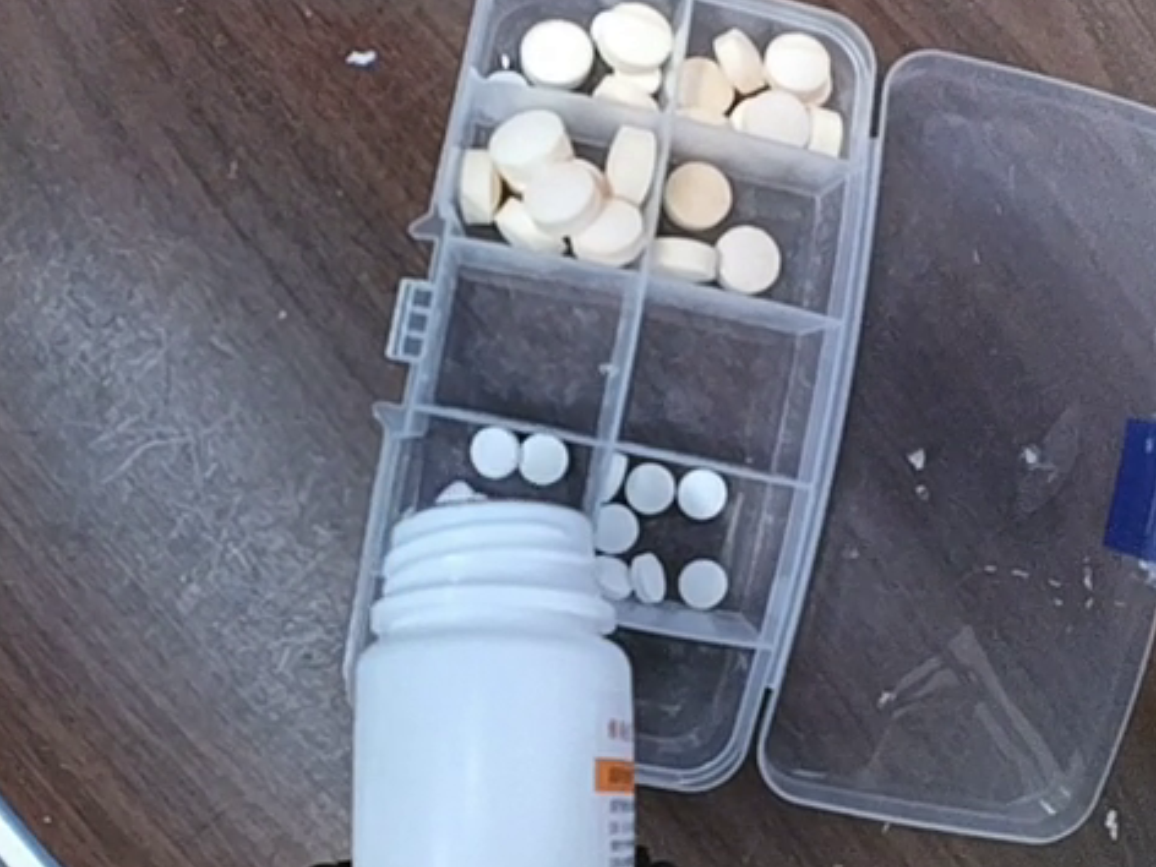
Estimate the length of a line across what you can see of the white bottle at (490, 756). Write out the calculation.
True size ≈ 3.0 cm
Edge pixels: (356, 756), (633, 756)
Apparent size = 633 - 356 = 277 px
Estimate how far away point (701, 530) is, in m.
0.136
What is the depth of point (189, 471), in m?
0.140
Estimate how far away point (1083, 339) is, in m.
0.130
